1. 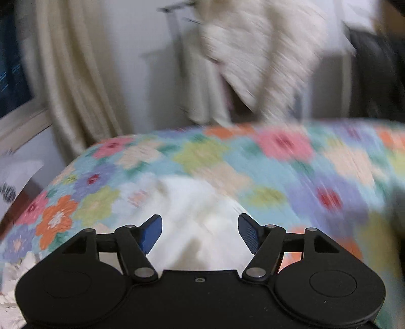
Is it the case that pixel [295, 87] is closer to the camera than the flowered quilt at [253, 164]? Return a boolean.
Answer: False
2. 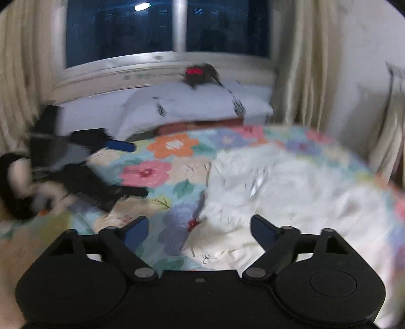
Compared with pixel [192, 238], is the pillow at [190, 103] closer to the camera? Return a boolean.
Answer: False
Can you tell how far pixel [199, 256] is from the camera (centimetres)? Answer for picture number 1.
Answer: 22.0 centimeters
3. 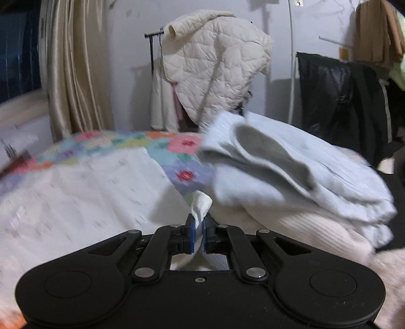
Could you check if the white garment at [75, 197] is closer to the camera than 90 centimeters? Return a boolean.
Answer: True
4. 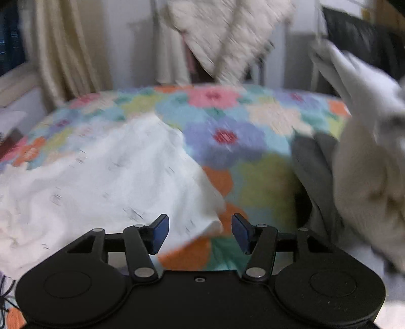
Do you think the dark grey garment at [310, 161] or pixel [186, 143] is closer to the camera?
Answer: The dark grey garment at [310, 161]
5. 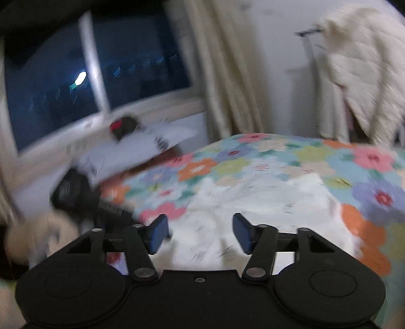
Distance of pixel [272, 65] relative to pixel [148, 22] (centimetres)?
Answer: 104.1 centimeters
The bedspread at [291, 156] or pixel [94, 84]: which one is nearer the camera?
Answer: The bedspread at [291, 156]
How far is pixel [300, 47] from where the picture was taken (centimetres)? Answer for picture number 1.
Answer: 45.0 centimeters
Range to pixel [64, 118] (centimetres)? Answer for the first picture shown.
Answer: 67.9 centimeters
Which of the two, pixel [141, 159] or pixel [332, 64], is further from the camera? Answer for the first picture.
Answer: Pixel [332, 64]
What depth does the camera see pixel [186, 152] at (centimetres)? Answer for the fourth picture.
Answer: 30.3 centimeters
